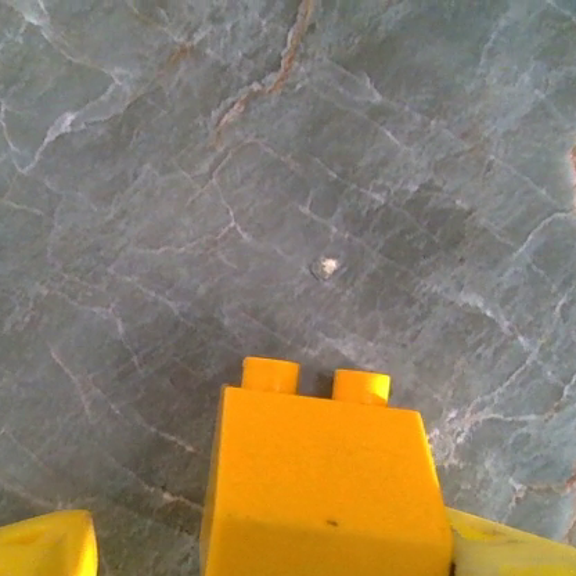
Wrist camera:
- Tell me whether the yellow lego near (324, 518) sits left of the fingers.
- No
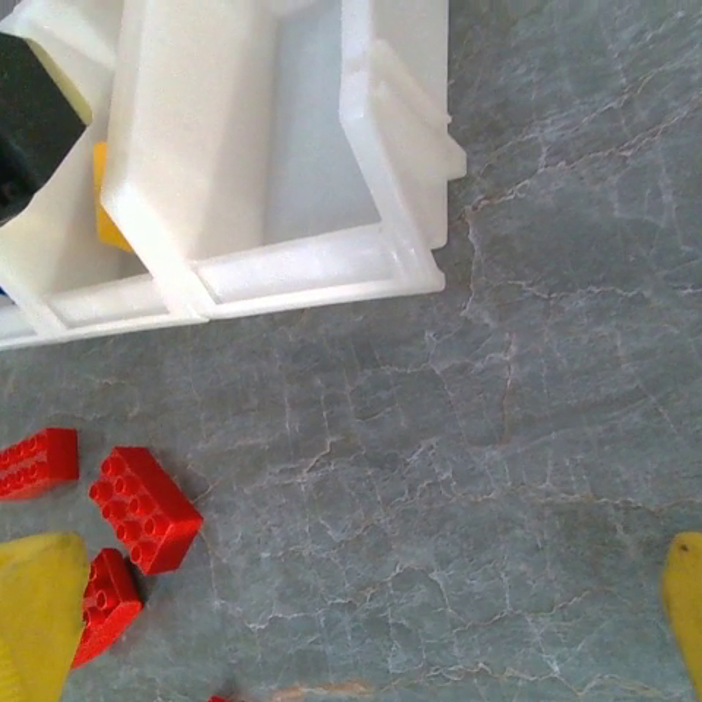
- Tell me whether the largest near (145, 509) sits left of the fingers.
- Yes
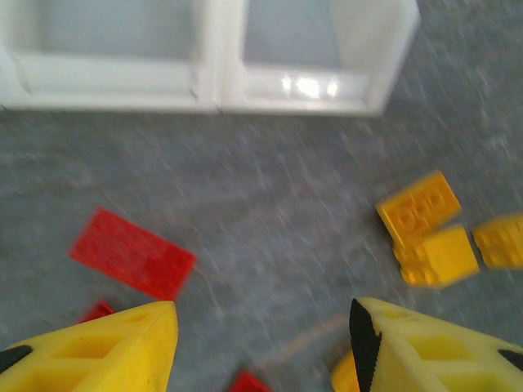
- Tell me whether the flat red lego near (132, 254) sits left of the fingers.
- Yes
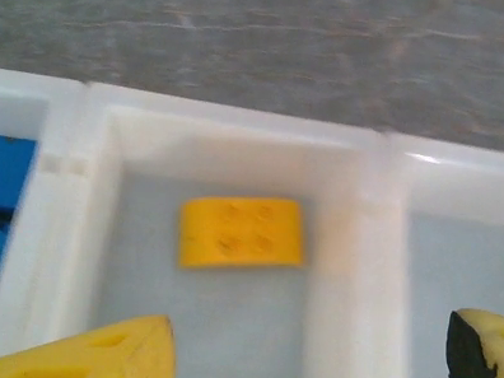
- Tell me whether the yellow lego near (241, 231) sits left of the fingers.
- Yes
